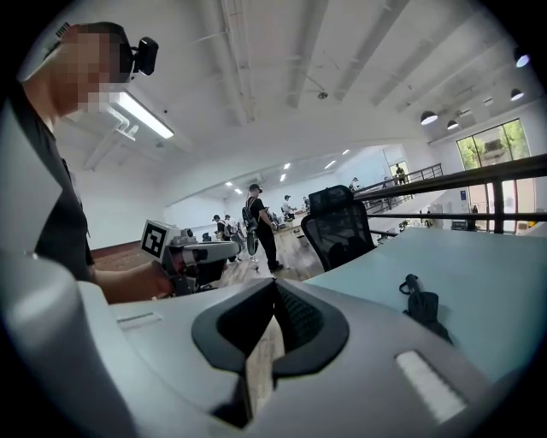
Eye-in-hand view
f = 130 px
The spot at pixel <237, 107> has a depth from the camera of 2084 millimetres.
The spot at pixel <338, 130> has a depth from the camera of 2956 millimetres.
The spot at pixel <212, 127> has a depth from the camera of 2486 millimetres.
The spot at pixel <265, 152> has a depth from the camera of 2844 millimetres.
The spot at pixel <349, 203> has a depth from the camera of 892 millimetres.
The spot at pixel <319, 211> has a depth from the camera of 886 millimetres.
